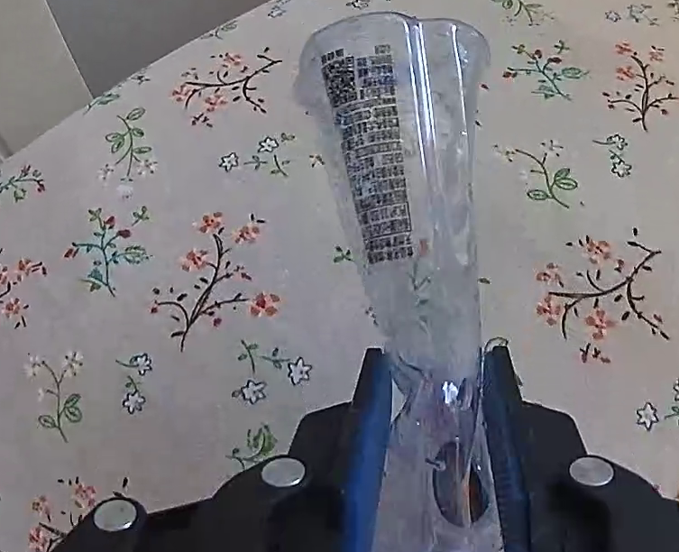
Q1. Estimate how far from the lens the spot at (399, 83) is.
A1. 0.098 m

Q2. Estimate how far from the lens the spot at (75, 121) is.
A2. 0.267 m

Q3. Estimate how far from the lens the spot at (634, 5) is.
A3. 0.264 m

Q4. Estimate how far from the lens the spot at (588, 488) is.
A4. 0.071 m

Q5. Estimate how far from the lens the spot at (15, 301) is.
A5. 0.224 m

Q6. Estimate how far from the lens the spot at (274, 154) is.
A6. 0.246 m

